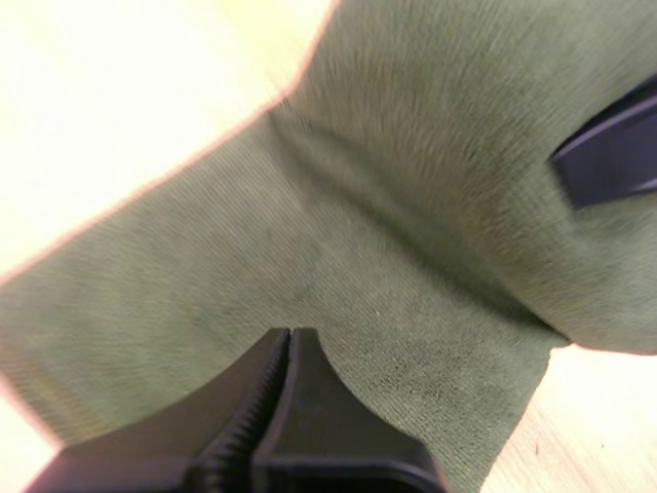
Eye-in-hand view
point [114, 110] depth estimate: 6 in
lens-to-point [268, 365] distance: 4 in
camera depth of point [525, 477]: 7 in
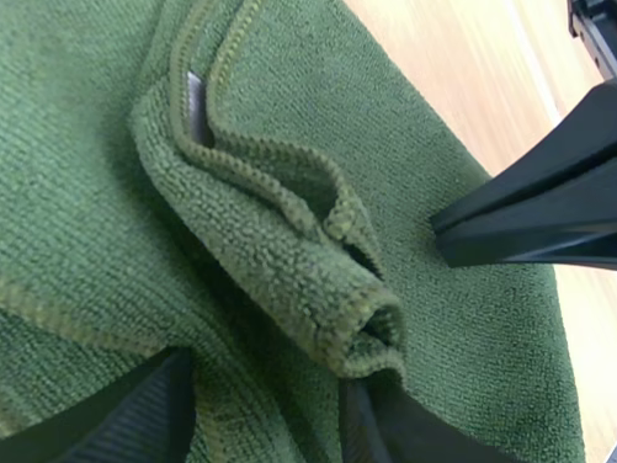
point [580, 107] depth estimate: 6 in
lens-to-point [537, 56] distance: 13 in
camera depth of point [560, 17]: 14 in
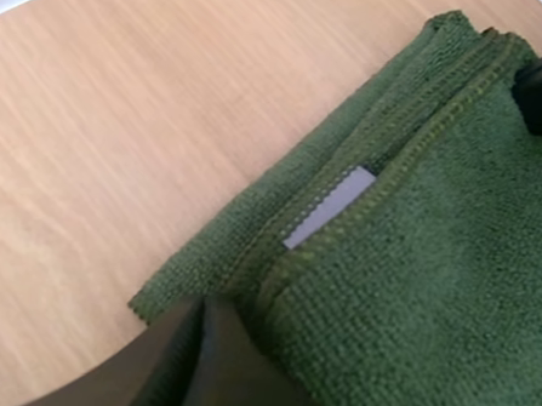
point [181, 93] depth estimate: 6 in
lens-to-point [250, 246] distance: 5 in
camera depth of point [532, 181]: 6 in
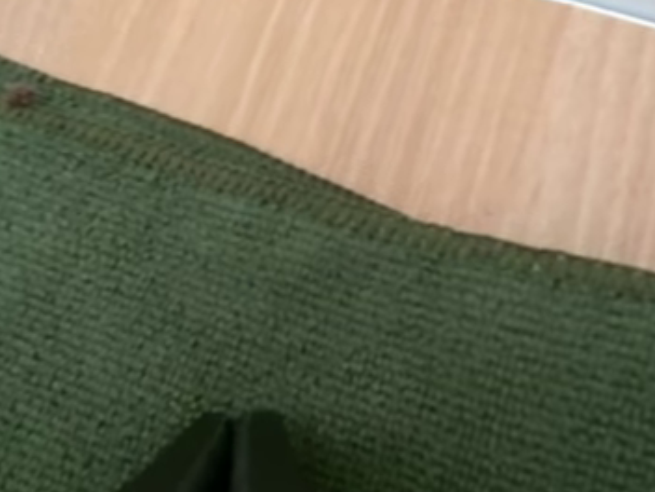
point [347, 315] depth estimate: 5 in
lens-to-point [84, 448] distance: 5 in
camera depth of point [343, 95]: 6 in
